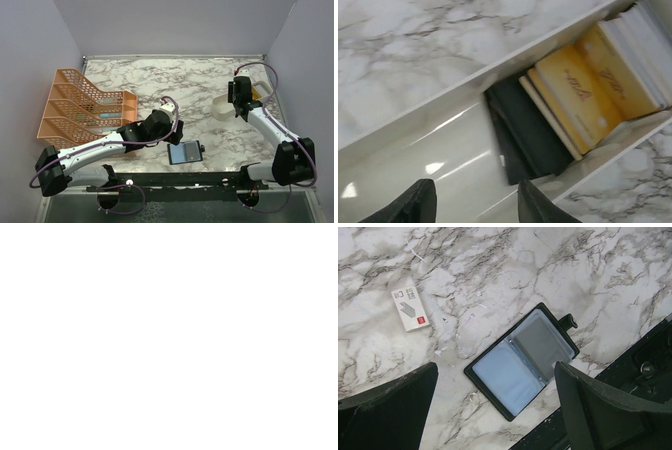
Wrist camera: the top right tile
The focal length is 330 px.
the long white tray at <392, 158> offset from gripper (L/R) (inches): 2.9 left
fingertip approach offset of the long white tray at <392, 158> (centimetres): 8.4
